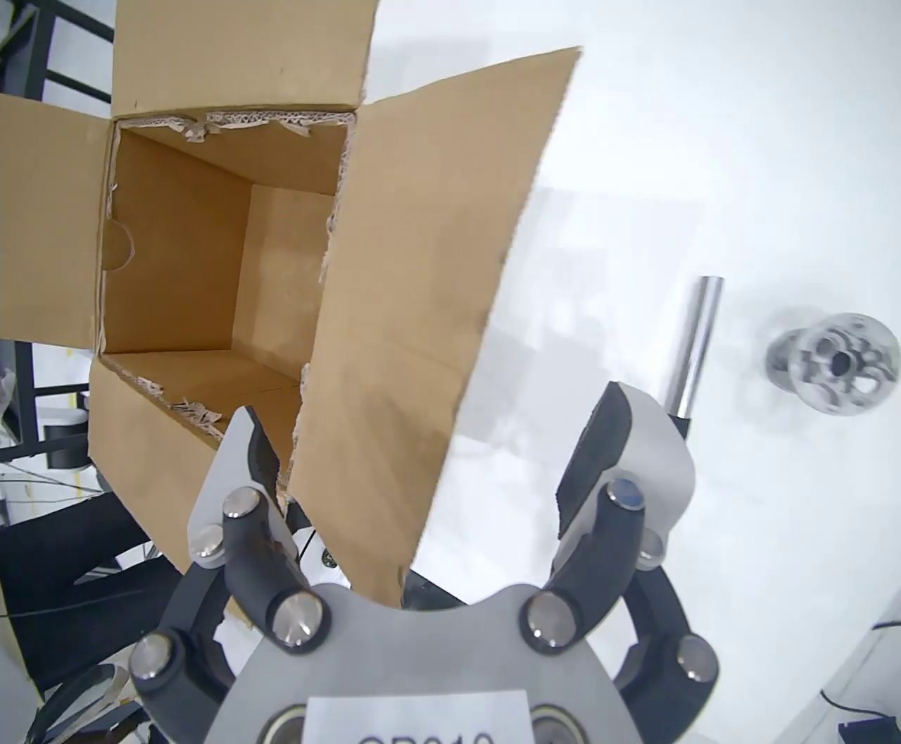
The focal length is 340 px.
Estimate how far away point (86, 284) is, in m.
0.307
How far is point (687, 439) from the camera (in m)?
0.255
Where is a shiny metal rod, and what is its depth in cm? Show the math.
Position in the image: (683, 391)
Opposite edges: (677, 416), (712, 276)
Apparent size = √((712 − 677)² + (416 − 276)²) = 144 px
Physical size ≈ 10.6 cm
Depth = focal length × physical size / apparent size = 340 × 10.6 / 144 = 25.0 cm
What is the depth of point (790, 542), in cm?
23.0
